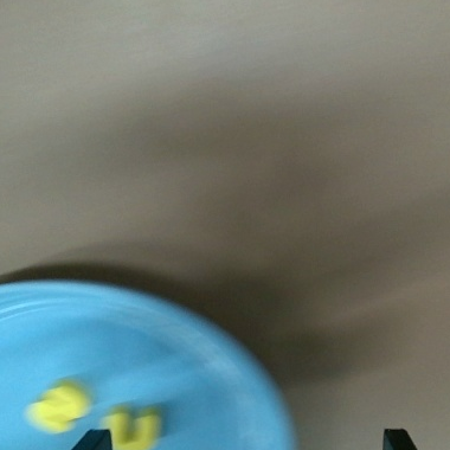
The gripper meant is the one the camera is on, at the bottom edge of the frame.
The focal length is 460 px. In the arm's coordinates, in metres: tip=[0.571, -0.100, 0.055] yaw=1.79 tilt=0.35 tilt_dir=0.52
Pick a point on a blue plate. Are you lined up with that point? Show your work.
Blue plate: pixel (226, 367)
Going straight down, the gripper lands at: (244, 370)
Error right in the picture: about -0.008 m
Error up in the picture: about -0.003 m
Picture right, in the arm's axes = (cos(yaw), sin(yaw)) = (cos(1.79), sin(1.79)) = (-0.217, 0.976)
Picture up, in the arm's axes = (-sin(yaw), cos(yaw)) = (-0.976, -0.217)
Move = error right * picture right + error up * picture up = -0.008 * (-0.217, 0.976) + (-0.003) * (-0.976, -0.217) = (0.005, -0.007) m
Goal = tip + move = (0.571, -0.100) + (0.005, -0.007) = (0.576, -0.107) m
Distance to move = sqrt(0.005^2 + (-0.007)^2) = 0.009 m
Lined up (within 0.02 m)? 0.009 < 0.02, so yes
